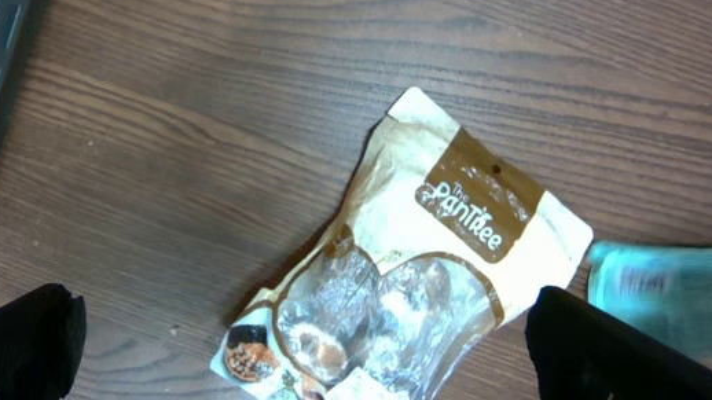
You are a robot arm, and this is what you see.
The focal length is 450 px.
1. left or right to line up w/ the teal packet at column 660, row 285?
Right
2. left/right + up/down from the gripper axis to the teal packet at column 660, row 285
9.9 inches right, 5.5 inches down
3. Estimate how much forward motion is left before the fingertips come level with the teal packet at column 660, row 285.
6.3 inches
